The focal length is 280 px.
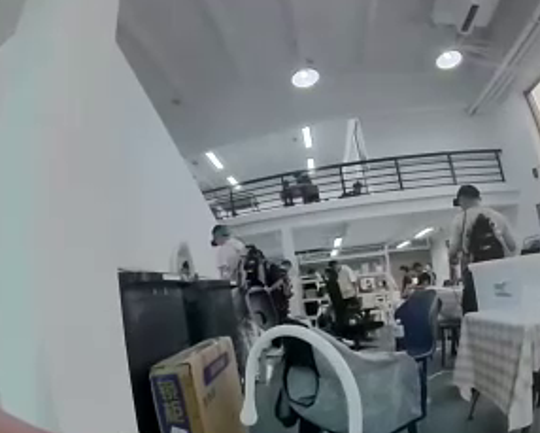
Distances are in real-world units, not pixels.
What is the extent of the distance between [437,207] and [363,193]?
155.4 centimetres

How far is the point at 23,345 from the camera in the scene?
399 millimetres

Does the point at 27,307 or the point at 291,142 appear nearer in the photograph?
the point at 27,307

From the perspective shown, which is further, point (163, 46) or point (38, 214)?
point (163, 46)

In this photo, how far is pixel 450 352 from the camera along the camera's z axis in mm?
3038

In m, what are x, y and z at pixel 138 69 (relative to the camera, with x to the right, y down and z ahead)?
(-2.332, -2.917, 5.077)

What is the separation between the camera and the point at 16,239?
0.457 m

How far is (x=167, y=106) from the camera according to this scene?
6013 millimetres

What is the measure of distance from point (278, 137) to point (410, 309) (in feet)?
18.665

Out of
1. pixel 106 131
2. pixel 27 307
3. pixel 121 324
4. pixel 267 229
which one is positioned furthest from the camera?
pixel 267 229

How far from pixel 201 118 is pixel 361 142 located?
3659 millimetres

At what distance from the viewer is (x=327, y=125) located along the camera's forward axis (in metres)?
6.777

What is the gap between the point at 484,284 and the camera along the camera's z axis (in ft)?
4.794

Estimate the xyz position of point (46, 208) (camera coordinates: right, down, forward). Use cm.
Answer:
(-44.7, -4.1, 48.7)

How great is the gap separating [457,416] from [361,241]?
5.338 m

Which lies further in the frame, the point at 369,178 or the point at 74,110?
the point at 369,178

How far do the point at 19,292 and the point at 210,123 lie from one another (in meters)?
6.618

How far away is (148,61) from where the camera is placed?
197.97 inches

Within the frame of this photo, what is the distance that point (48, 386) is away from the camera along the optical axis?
37.7 centimetres

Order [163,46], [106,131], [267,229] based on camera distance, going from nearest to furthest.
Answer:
1. [106,131]
2. [163,46]
3. [267,229]

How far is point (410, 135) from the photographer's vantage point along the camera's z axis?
6.763 meters

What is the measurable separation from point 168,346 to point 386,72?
6.451 metres

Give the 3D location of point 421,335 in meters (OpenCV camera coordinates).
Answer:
(0.991, 0.693, 1.636)
